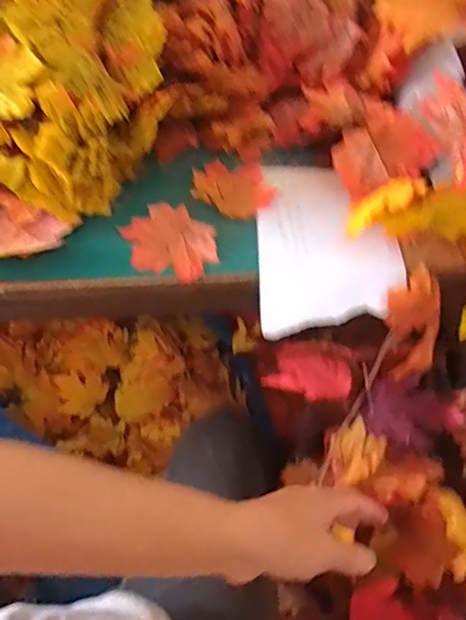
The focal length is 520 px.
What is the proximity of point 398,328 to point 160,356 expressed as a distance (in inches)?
20.68

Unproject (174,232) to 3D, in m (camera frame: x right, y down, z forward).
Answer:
(-0.057, -0.076, 0.511)

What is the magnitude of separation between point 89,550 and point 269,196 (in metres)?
0.370

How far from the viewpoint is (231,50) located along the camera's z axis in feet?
1.890

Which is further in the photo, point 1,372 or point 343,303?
point 1,372

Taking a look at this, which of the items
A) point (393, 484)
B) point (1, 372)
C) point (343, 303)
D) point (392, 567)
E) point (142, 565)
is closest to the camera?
point (142, 565)

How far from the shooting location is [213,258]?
501 mm

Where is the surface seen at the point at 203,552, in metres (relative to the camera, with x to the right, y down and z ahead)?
(-0.018, 0.150, 0.328)

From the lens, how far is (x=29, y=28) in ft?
1.672

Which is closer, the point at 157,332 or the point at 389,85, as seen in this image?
the point at 389,85

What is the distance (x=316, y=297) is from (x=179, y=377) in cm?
50.0

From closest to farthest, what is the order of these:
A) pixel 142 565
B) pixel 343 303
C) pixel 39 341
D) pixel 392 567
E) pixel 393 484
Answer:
pixel 142 565 < pixel 343 303 < pixel 393 484 < pixel 392 567 < pixel 39 341

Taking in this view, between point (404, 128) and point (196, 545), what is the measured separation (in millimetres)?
421

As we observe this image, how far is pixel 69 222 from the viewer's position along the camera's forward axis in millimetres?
500

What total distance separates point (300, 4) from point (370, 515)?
522 millimetres

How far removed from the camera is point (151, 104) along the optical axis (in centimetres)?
53.4

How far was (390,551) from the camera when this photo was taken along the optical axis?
2.087ft

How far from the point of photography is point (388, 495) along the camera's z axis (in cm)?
56.0

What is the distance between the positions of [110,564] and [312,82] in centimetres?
53.3

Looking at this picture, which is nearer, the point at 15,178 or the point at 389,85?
the point at 15,178

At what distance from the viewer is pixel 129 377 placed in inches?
36.90

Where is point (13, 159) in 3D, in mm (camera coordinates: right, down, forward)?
(-207, -141, 491)

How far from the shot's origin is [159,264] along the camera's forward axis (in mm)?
493
